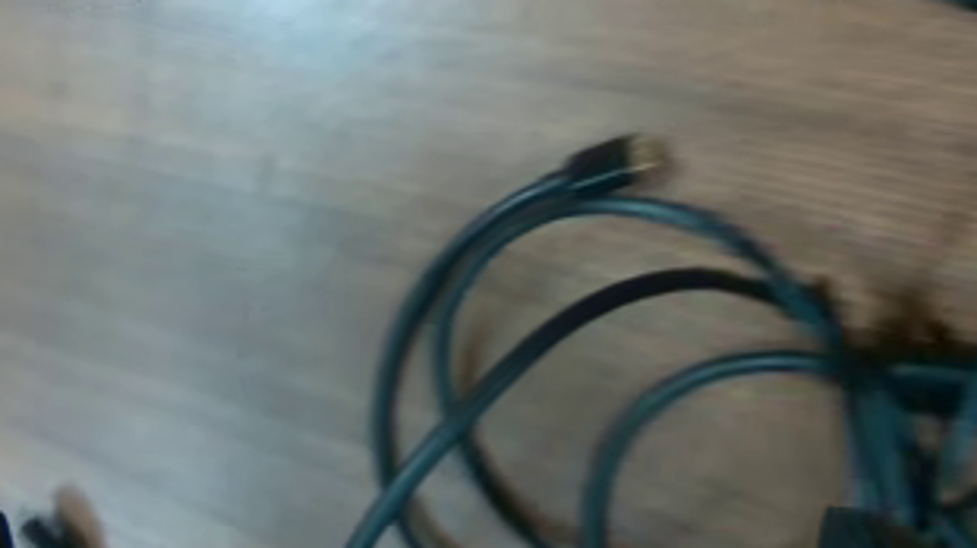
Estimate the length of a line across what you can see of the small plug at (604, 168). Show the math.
Real size ≈ 3.0 cm
Edge pixels: (565, 184), (658, 147)
Apparent size = √((658 − 565)² + (184 − 147)²) = 100 px
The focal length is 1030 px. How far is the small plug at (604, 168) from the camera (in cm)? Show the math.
Distance = focal length × real size / apparent size = 1030 × 3.0 / 100 = 30.9 cm
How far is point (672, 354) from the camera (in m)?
0.301
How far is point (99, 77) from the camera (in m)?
0.390
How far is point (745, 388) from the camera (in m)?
0.293
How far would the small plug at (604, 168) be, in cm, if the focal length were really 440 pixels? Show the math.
Distance = focal length × real size / apparent size = 440 × 3.0 / 100 = 13.2 cm
